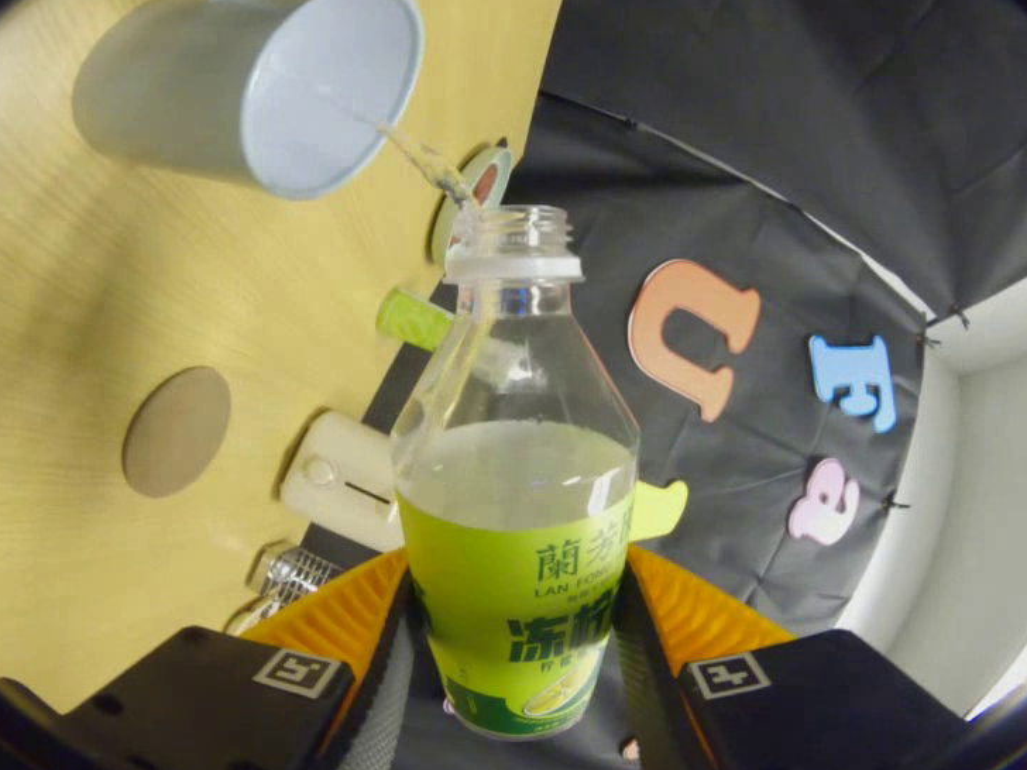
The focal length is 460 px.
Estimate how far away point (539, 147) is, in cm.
80.5
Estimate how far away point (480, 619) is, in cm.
9.3
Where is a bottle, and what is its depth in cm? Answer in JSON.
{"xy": [514, 433], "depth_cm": 9.2}
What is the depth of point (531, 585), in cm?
9.0
